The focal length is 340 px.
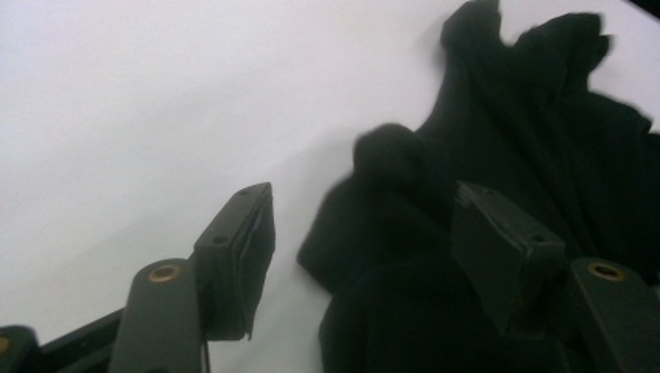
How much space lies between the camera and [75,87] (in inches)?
6.65

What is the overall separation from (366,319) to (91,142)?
14.8cm

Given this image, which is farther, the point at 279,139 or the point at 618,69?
the point at 618,69

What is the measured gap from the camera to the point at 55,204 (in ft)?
0.460

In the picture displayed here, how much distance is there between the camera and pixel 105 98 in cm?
17.0

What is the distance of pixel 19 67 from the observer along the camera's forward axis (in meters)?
0.167

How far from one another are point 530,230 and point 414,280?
0.087 metres

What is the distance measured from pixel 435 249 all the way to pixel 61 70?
0.211 meters

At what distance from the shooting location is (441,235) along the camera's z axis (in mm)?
172

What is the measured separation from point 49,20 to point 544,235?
0.253 meters

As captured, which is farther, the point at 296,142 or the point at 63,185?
the point at 296,142

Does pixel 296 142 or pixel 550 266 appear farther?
pixel 296 142

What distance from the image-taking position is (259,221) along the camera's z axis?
84 millimetres

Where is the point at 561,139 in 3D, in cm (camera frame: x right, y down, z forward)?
(15.4, -3.2, 22.3)

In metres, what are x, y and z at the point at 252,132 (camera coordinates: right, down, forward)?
(-0.041, -0.029, 0.180)

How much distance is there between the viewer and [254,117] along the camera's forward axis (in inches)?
7.27

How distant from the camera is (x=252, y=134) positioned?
179mm
